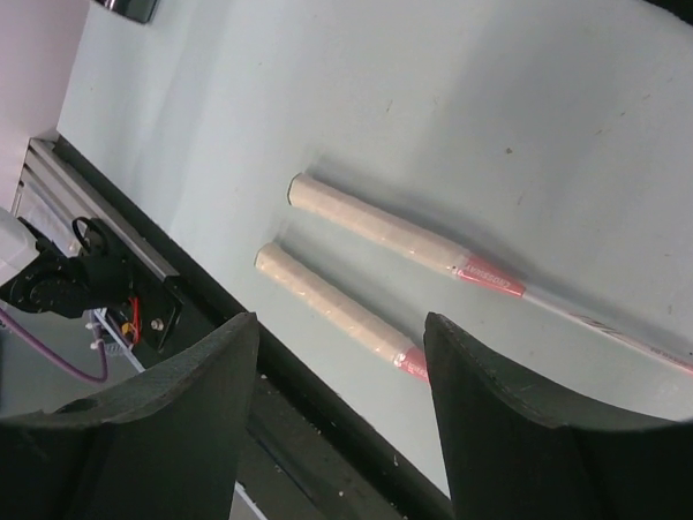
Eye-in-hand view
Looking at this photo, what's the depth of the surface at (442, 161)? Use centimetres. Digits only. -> 35
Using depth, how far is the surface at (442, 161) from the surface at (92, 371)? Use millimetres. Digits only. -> 539
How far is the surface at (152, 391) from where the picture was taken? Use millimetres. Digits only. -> 81
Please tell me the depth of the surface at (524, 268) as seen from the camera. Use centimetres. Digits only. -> 32
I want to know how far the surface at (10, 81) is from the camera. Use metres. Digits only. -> 0.62
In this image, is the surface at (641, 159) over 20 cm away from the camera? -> Yes.
